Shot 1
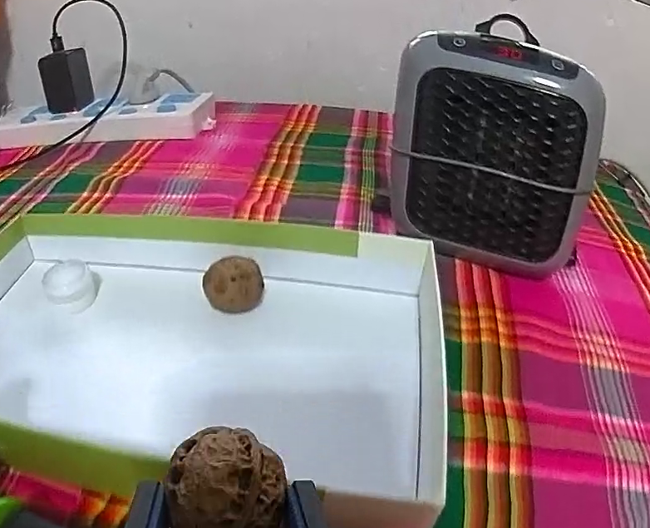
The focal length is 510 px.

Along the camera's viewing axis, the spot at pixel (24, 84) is 24.5in out.
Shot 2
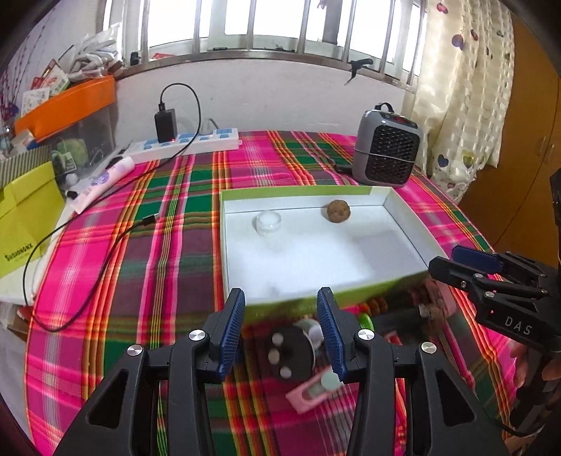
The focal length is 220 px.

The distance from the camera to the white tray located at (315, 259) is 8.8in.
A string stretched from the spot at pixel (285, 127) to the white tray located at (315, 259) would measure 19.2in.
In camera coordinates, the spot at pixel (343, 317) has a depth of 3.5in.
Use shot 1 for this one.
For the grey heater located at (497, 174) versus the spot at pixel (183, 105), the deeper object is the spot at pixel (183, 105).
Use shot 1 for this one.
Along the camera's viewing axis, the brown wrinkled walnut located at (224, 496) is 3.8in out.
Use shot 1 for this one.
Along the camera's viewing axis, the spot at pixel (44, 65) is 17.5in out.
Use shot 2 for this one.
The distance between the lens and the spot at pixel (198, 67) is 15.3in.
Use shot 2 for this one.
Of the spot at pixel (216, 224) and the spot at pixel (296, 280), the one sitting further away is the spot at pixel (216, 224).
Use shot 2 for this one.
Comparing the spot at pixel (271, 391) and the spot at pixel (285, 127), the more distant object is the spot at pixel (285, 127).
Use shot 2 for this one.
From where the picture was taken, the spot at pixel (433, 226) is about 11.5in away.
